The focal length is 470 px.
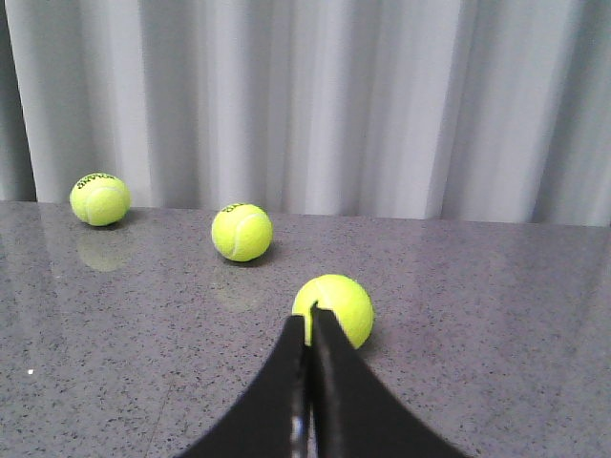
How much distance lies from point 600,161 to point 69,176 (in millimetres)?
759

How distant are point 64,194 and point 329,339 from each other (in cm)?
68.5

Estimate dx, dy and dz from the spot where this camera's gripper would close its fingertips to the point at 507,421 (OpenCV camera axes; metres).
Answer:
(0.145, 0.115, 0.227)

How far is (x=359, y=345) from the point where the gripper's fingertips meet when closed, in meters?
0.287

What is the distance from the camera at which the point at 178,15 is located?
61.0 centimetres

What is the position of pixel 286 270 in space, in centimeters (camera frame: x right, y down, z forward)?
(-1.8, 5.9, 53.0)

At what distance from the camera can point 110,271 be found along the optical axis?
0.506m

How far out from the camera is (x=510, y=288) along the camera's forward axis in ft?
1.711

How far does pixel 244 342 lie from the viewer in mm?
408

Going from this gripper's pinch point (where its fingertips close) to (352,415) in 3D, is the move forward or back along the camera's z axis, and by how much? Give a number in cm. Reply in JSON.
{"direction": "back", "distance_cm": 4.5}

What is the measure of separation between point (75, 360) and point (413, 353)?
0.912 ft

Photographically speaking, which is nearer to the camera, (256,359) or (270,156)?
(256,359)

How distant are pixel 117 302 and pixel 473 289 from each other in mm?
368

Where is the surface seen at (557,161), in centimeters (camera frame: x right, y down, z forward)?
(37.2, -8.2, 69.3)

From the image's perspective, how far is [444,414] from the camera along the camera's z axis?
34.6 centimetres

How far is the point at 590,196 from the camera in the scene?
27.47 inches

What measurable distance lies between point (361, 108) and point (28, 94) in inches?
17.46

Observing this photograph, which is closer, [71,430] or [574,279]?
[71,430]

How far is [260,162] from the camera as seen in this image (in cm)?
68.7

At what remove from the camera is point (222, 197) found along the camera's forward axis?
703 mm

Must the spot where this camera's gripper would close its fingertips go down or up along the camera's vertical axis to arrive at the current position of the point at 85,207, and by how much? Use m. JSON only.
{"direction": "up", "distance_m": 0.045}

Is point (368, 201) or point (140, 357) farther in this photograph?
point (368, 201)

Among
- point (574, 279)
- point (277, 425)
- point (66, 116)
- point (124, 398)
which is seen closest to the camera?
point (277, 425)

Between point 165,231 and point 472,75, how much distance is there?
0.461m

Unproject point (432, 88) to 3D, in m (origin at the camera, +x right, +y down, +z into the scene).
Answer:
(0.174, -0.173, 0.629)

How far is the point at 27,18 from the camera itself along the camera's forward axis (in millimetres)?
585

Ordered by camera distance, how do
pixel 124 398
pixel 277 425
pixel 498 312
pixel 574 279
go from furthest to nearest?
pixel 574 279 → pixel 498 312 → pixel 124 398 → pixel 277 425
